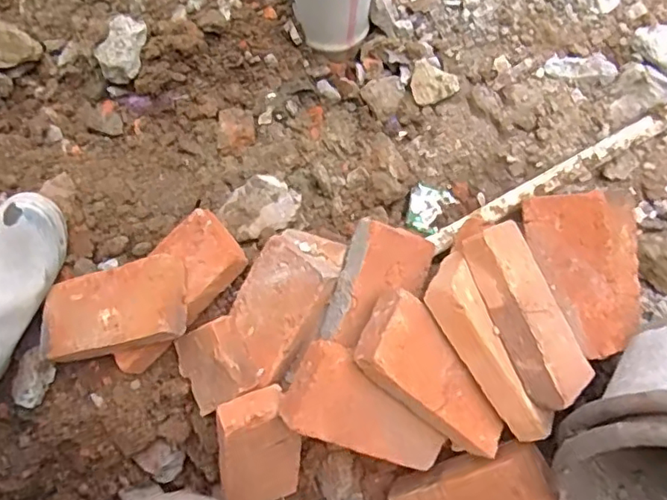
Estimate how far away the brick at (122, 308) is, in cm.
67.8
